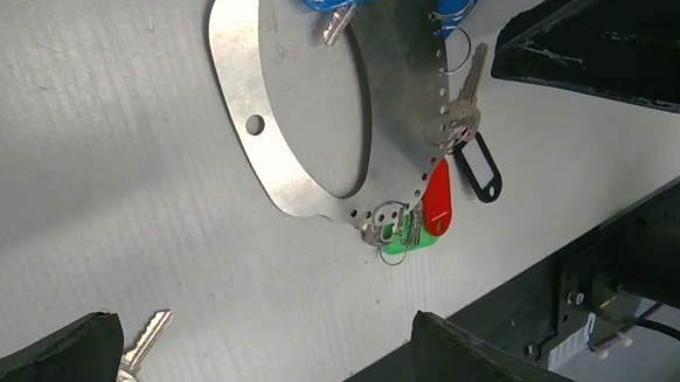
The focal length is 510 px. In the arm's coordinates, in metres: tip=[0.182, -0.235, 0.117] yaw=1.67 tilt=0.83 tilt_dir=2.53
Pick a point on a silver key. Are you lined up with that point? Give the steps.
Silver key: pixel (342, 14)
Going straight down, the gripper lands at: (142, 254)
Error right in the image ≈ 0.097 m
Error up in the image ≈ 0.104 m
Image right, in the arm's axes = (cos(yaw), sin(yaw)) = (cos(1.67), sin(1.67)) = (-0.099, 0.995)
Image up, in the arm's axes = (-sin(yaw), cos(yaw)) = (-0.995, -0.099)
Move = error right * image right + error up * image up = 0.097 * (-0.099, 0.995) + 0.104 * (-0.995, -0.099) = (-0.113, 0.086) m
New position = tip + move = (0.182, -0.235) + (-0.113, 0.086) = (0.069, -0.149) m
Distance to move = sqrt((-0.113)^2 + 0.086^2) = 0.142 m
Lined up (within 0.02 m)? 0.142 >= 0.02, so no
